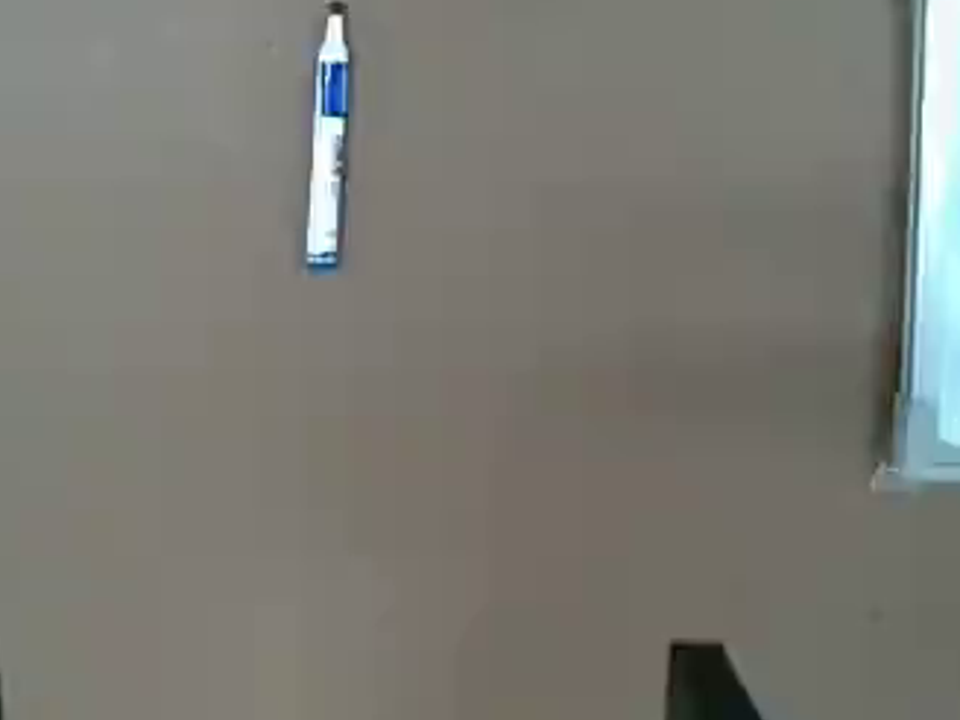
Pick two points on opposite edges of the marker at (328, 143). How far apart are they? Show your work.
Actual span ~ 13.5 cm
Edges: (322, 268), (336, 5)
Span in the image = sqrt((336 - 322)**2 + (268 - 5)**2) = 263 px
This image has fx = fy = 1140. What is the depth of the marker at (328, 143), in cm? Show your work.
Distance from the camera = focal length * actual span / span in the image = 1140 * 13.5 / 263 = 58.5 cm
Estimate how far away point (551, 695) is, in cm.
63.9
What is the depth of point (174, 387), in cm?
61.8
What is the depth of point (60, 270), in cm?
60.9
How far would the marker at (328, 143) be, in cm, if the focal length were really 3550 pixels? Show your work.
Distance from the camera = focal length * actual span / span in the image = 3550 * 13.5 / 263 = 182.2 cm
